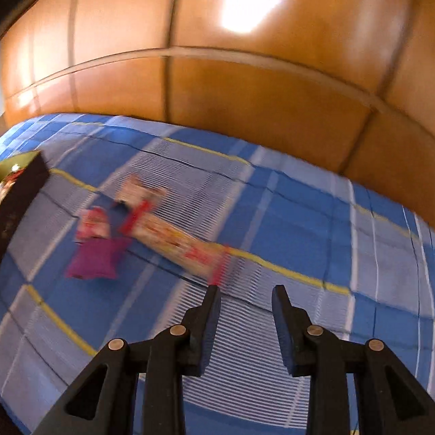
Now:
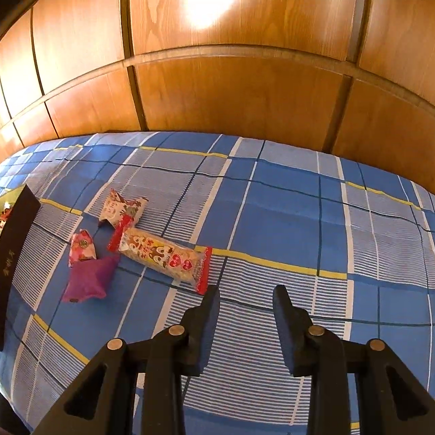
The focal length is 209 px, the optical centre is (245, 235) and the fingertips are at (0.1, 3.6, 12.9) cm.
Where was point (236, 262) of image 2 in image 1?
[250, 264]
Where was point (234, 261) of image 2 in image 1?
[248, 262]
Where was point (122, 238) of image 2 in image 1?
[138, 222]
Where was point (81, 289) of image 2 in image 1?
[88, 266]
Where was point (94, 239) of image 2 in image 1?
[107, 218]
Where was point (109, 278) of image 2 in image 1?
[118, 260]
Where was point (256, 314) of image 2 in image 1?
[264, 316]
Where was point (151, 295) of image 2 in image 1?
[161, 284]
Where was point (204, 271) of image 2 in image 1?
[219, 268]
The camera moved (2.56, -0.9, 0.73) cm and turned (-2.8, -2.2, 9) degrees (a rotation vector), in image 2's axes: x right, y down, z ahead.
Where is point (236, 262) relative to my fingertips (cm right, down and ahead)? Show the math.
Match in image 1: (250, 264)
Lens distortion: small
Corrected for the turn = (250, 264) rotated by (2.8, 2.2, -9) degrees = (262, 252)
Disparity in x = 262 - 236 = 26 px
Pixels from centre = 262 - 245 = 17 px
Depth = (focal length · move right - pixels from centre · move ahead) / disparity = (209 · 2.56 - 17 · 0.73) / 26 = (535.04 - 12.41) / 26 = 522.63 / 26 = 20.1 cm
Right of the camera = (x - centre x) · depth / focal length = (236 - 245) · 20.1 / 209 = -0.9 cm
Down from the camera = (y - centre y) · depth / focal length = (262 - 235) · 20.1 / 209 = 2.6 cm
Offset = (right, down, depth) - fingertips = (-0.9, 2.6, 20.1) - (0.1, 3.6, 12.9) = (-1.0, -1.0, 7.2) cm
Between the fingers? no
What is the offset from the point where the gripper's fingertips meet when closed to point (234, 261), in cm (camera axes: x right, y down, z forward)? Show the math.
Match in image 1: (248, 262)
Lens distortion: small
Corrected for the turn = (248, 262) rotated by (2.8, 2.2, -9) degrees = (259, 250)
Disparity in x = 259 - 234 = 25 px
Pixels from centre = 259 - 245 = 14 px
Depth = (focal length · move right - pixels from centre · move ahead) / disparity = (209 · 2.56 - 14 · 0.73) / 25 = (535.04 - 10.22) / 25 = 524.82 / 25 = 21.0 cm
Right of the camera = (x - centre x) · depth / focal length = (234 - 245) · 21.0 / 209 = -1.1 cm
Down from the camera = (y - centre y) · depth / focal length = (261 - 235) · 21.0 / 209 = 2.6 cm
Offset = (right, down, depth) - fingertips = (-1.1, 2.6, 21.0) - (0.1, 3.6, 12.9) = (-1.2, -1.0, 8.1) cm
Between the fingers? no
